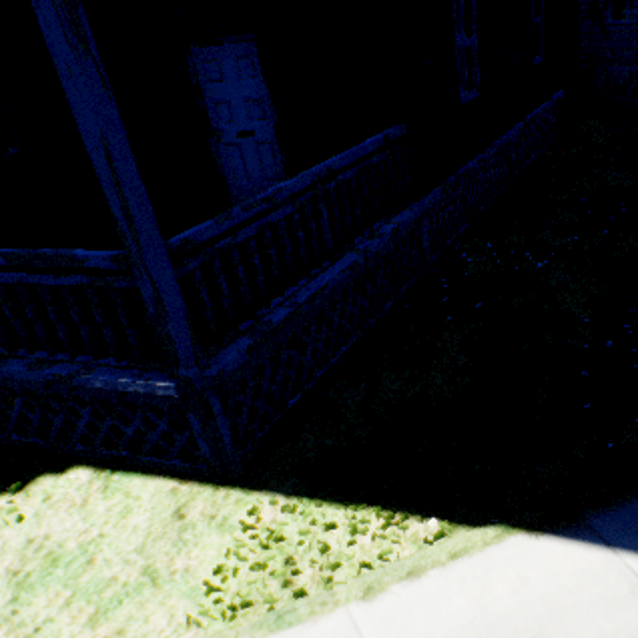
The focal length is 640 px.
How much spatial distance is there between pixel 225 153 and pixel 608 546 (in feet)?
27.3

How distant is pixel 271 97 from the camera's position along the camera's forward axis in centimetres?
970

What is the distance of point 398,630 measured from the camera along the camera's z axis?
374cm

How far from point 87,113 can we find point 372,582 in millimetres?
3555

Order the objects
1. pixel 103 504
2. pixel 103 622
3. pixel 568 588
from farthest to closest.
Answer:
pixel 103 504 → pixel 103 622 → pixel 568 588

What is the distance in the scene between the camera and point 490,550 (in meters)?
4.18

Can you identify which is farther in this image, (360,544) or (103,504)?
(103,504)

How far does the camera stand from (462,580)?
13.1 feet

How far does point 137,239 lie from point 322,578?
2730mm

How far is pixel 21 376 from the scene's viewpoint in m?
6.27

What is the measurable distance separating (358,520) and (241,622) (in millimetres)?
1190

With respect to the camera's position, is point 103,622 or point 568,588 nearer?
point 568,588

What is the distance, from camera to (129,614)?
179 inches

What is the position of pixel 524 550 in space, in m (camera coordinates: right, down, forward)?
(1.43, 1.61, 4.10)

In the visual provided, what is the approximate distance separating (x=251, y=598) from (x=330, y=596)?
0.63 metres

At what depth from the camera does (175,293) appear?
5.23 meters

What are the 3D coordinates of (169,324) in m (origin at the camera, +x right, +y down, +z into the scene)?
(-1.08, 0.09, 5.21)

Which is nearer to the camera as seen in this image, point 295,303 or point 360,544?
point 360,544

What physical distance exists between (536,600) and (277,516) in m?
2.28

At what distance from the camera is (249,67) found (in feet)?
32.0

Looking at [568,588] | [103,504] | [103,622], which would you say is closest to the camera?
[568,588]

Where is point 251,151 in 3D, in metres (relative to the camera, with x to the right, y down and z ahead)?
(-0.86, -2.33, 10.31)

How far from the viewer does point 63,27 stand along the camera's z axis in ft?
14.7
